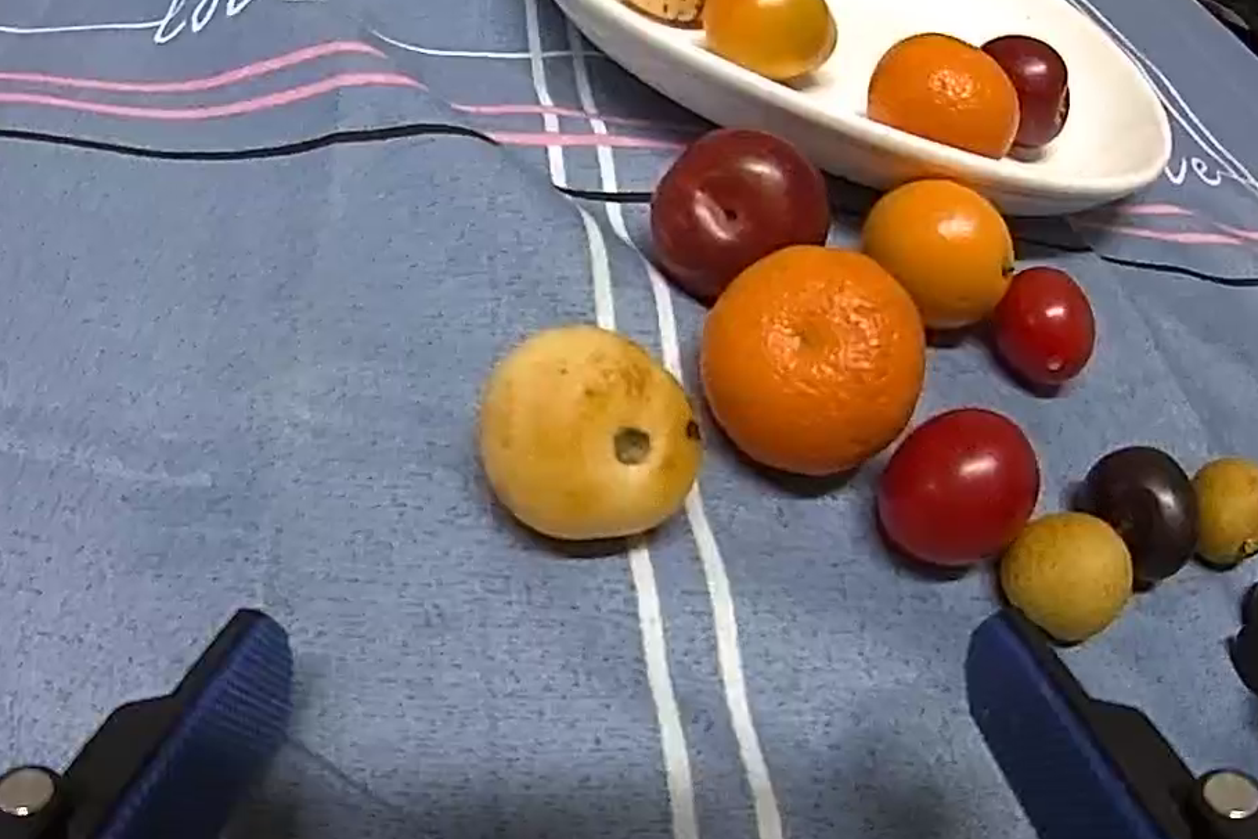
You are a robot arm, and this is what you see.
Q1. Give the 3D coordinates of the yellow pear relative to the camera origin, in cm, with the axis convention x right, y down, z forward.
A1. [-0.6, 0.9, 13.5]

